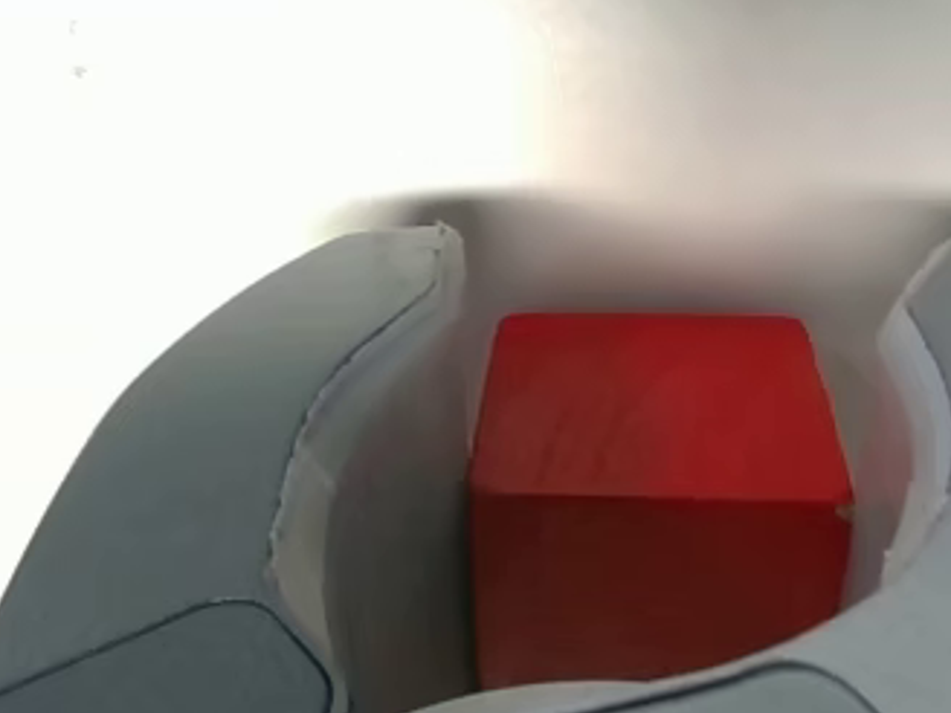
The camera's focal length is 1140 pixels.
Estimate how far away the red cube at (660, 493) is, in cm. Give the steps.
True size ~ 3.9 cm
Opposite edges: (473, 503), (846, 485)
Size in the image = sqrt((846 - 473)**2 + (503 - 485)**2) = 373 px
Depth = focal length * true size / size in the image = 1140 * 3.9 / 373 = 11.9 cm
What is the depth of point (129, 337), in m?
0.167
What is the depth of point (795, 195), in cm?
14.3
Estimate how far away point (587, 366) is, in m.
0.137
